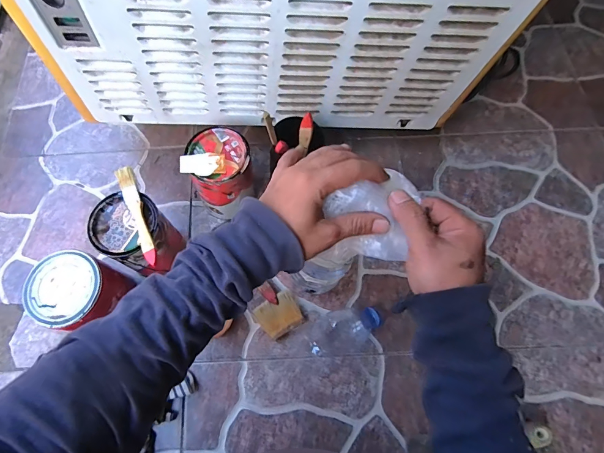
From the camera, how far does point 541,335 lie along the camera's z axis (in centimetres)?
59.5

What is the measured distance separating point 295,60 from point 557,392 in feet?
2.057

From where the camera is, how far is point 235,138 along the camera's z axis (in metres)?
0.528

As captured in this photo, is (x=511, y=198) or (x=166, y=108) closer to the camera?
(x=166, y=108)

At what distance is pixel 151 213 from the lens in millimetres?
476

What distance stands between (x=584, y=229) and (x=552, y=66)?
387 mm

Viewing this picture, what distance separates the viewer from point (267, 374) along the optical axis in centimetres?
53.5

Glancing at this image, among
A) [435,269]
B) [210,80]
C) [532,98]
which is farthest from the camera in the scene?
[532,98]

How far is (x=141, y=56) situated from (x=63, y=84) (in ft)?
0.486

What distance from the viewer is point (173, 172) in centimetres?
64.9

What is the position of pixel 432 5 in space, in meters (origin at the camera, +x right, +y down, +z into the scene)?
(0.145, -0.250, 0.408)

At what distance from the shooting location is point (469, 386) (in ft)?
0.864

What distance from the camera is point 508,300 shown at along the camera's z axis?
0.613 metres

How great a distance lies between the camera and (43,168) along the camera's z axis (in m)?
0.639

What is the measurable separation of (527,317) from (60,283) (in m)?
0.720

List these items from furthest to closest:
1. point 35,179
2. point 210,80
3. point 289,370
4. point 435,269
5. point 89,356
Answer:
point 35,179 → point 289,370 → point 210,80 → point 435,269 → point 89,356

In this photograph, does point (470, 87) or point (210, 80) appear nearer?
point (210, 80)

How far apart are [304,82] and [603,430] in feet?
2.202

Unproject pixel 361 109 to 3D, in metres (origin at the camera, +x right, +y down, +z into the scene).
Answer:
(0.094, -0.191, 0.580)

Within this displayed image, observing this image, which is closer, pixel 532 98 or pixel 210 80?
pixel 210 80

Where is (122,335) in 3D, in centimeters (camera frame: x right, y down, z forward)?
(-11.8, 7.2, 21.6)

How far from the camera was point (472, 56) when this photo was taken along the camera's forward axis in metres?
0.484

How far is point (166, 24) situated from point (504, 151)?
2.129ft
